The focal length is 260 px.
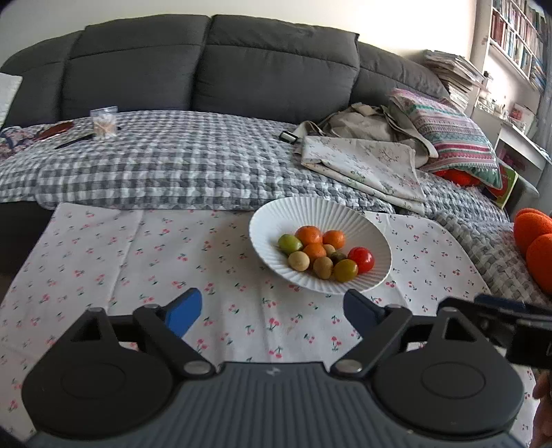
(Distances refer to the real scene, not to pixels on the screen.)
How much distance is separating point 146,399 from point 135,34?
1122 millimetres

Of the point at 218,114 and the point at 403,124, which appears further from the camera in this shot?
the point at 218,114

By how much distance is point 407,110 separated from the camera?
66.7cm

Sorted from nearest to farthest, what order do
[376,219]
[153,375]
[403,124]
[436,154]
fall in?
1. [153,375]
2. [376,219]
3. [436,154]
4. [403,124]

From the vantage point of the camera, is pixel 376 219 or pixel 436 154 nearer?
pixel 376 219

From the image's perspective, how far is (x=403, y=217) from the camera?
1.571ft

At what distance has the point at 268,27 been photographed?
74.2 cm

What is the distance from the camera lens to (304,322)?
0.291 m

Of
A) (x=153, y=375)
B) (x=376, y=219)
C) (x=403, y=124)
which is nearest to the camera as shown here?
(x=153, y=375)

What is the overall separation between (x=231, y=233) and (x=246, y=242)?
0.030 meters

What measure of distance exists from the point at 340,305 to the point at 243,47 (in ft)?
2.959

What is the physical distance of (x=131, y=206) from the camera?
39.8 cm

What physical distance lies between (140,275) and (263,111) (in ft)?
2.333

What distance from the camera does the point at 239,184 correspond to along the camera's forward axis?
0.445 metres

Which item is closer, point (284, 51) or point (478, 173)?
point (478, 173)

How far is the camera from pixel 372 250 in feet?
1.227

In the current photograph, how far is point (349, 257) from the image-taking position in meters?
0.328

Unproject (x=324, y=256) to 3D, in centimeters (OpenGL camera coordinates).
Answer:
(6.8, -3.2, -32.7)

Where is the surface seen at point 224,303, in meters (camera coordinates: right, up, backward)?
(-0.057, -0.086, -0.294)

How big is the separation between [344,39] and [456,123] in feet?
1.785

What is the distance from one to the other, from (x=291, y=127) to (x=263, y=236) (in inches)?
22.31

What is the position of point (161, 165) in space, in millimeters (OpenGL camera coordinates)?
(-201, 119, -424)

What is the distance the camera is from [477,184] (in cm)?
69.4
